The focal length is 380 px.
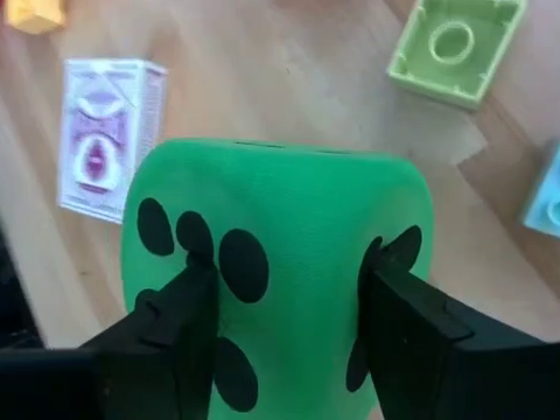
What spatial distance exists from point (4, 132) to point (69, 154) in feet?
0.380

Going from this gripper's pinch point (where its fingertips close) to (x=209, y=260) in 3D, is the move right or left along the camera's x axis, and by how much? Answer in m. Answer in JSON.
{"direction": "left", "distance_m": 0.021}

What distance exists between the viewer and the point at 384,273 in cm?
8.9

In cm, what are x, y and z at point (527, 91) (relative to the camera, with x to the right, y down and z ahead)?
(8.8, -4.2, 13.9)

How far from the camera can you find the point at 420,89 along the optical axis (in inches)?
5.41

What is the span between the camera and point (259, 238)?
3.25 inches

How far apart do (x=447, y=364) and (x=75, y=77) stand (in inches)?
9.56

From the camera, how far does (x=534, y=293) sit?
142 millimetres

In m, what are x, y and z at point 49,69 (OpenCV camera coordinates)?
(-0.165, -0.101, 0.260)

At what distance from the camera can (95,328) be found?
25.4cm

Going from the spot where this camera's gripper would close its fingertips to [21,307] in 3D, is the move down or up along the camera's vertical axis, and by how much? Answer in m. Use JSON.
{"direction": "down", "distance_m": 0.061}

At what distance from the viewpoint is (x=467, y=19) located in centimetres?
12.8

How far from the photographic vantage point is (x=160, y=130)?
0.705ft

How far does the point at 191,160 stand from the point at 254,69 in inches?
4.32

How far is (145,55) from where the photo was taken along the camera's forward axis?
219 mm

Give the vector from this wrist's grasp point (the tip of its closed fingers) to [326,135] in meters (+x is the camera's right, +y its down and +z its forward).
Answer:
(0.017, -0.051, 0.064)

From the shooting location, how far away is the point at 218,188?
0.088 meters

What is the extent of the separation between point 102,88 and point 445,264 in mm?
199

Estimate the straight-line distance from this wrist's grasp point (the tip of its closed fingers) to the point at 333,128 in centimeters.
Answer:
8.5

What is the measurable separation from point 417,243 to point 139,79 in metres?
0.162

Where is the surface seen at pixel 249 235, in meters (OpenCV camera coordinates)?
(-0.007, 0.005, 0.084)

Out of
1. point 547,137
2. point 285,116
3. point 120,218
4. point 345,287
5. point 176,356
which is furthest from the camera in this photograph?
point 120,218

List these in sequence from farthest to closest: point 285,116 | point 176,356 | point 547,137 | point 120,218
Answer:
1. point 120,218
2. point 285,116
3. point 547,137
4. point 176,356

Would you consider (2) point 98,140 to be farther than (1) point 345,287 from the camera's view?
Yes

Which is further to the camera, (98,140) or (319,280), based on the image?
(98,140)

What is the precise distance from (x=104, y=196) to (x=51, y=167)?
85mm

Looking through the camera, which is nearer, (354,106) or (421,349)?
(421,349)
